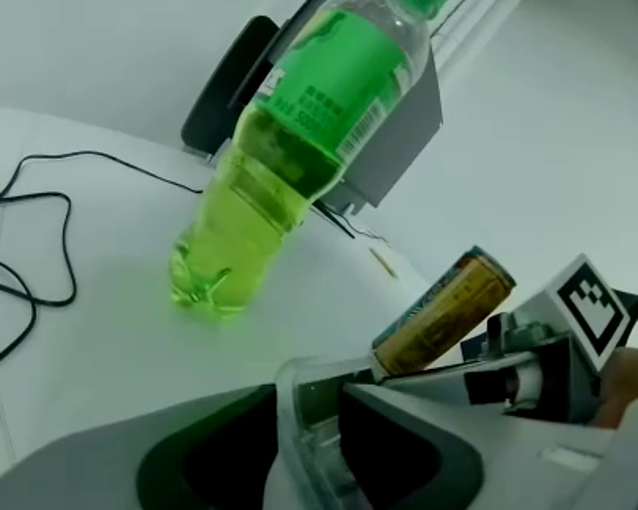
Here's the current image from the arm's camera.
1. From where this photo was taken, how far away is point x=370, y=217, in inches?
46.1 inches
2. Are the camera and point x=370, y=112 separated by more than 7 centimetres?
yes
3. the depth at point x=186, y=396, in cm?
9.3 centimetres
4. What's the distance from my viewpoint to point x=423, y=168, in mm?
1040 millimetres
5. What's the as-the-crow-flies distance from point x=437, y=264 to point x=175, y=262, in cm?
111.7 centimetres
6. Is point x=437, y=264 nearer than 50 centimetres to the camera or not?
no
